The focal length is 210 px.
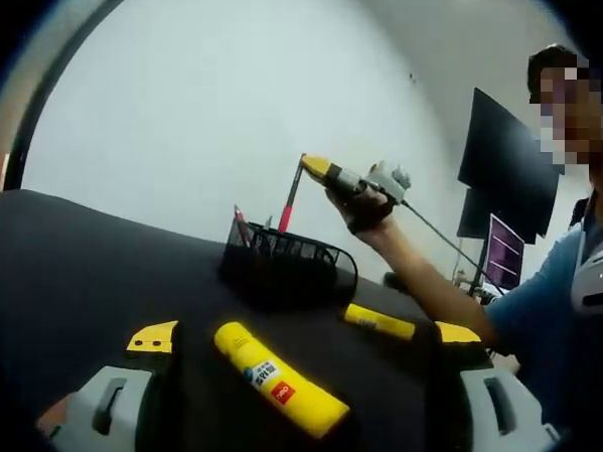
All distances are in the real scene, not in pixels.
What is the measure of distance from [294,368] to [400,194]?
0.310 m

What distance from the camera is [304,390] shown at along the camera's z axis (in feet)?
0.319

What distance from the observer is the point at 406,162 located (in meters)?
1.232

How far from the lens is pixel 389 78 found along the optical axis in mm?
1026

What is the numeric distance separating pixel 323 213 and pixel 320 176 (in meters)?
0.556

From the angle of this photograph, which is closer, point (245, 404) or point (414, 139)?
point (245, 404)

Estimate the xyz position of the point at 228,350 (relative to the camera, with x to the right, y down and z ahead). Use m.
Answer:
(-0.055, 0.092, 0.131)

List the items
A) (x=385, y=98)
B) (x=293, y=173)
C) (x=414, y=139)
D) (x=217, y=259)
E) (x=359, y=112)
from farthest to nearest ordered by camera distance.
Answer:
(x=414, y=139)
(x=385, y=98)
(x=359, y=112)
(x=293, y=173)
(x=217, y=259)

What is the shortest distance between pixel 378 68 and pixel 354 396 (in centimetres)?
140.3

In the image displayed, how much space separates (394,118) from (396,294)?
3.342 feet

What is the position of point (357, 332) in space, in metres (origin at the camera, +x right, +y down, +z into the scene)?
(0.079, 0.149, 0.265)

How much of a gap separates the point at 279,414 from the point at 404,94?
1.648 metres

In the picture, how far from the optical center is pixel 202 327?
0.549ft

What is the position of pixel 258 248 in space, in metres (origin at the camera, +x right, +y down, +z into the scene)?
(-0.067, 0.034, 0.323)

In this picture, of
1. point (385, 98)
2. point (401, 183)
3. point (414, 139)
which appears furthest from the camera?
point (414, 139)

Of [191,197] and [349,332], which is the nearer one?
[349,332]

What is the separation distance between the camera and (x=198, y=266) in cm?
33.8

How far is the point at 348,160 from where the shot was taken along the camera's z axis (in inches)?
35.90

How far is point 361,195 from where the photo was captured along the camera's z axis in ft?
1.070

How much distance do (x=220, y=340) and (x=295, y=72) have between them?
84.3 cm

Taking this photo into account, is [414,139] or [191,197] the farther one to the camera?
[414,139]

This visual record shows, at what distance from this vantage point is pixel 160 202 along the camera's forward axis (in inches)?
19.50

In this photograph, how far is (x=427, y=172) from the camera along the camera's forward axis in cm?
148.7
